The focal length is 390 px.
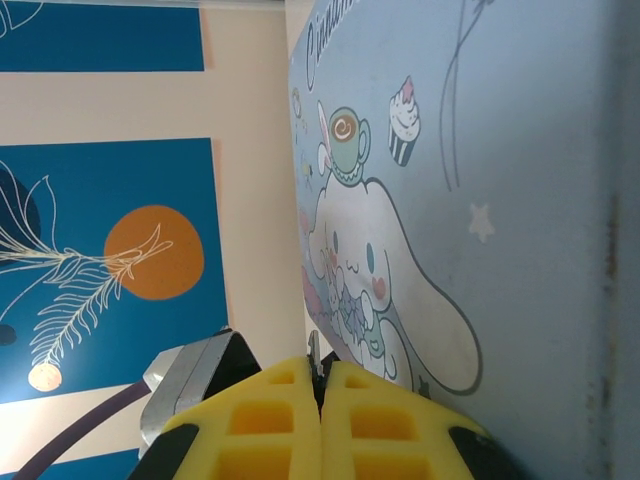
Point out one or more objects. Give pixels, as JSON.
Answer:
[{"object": "key", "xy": [312, 348]}, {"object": "tin", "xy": [450, 199]}]

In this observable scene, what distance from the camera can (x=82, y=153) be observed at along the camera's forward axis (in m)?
0.62

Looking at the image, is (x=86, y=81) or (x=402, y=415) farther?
(x=86, y=81)

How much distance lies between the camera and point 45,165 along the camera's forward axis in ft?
2.00

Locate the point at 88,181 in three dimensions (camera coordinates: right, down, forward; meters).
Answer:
(-0.368, -0.094, 0.626)

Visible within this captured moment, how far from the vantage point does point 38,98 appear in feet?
1.95

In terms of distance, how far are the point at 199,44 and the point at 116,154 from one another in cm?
22.3

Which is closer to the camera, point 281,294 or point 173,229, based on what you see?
point 173,229

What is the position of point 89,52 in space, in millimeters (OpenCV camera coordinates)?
(-354, -290, 602)

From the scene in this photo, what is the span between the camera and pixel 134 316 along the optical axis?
0.67 meters

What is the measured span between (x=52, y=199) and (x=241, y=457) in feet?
2.29

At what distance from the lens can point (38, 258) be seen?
62.4cm

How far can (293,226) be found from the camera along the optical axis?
702 mm

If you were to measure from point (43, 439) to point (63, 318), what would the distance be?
215mm

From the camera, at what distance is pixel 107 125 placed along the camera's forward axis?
62.1cm

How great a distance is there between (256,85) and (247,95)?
0.02 metres

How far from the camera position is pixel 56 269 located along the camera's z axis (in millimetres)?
632

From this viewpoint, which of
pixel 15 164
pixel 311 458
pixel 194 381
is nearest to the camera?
pixel 311 458
